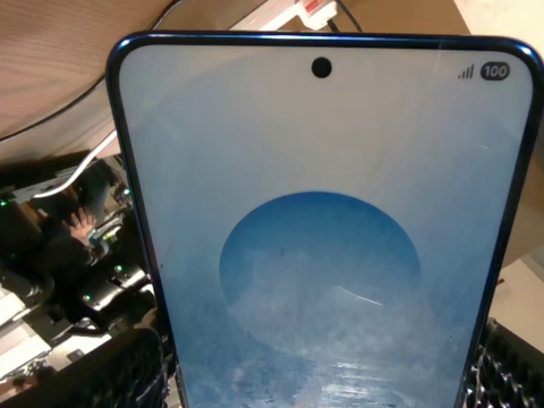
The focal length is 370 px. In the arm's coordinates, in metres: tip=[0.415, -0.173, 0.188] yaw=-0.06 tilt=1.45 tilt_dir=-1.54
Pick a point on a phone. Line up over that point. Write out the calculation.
Phone: pixel (322, 249)
Going straight down, the gripper lands at: (320, 334)
Error right in the image ≈ 0.016 m
Error up in the image ≈ 0.007 m
Image right, in the arm's axes = (cos(yaw), sin(yaw)) = (cos(-0.06), sin(-0.06)) = (0.998, -0.060)
Image up, in the arm's axes = (-sin(yaw), cos(yaw)) = (0.060, 0.998)
Move = error right · image right + error up · image up = 0.016 · (0.998, -0.060) + 0.007 · (0.060, 0.998) = (0.016, 0.006) m
Target = tip + move = (0.415, -0.173) + (0.016, 0.006) = (0.431, -0.167) m
Distance to move = √(0.016² + 0.006²) = 0.017 m
Lined up before moving (within 0.02 m)? 0.017 < 0.02, so yes
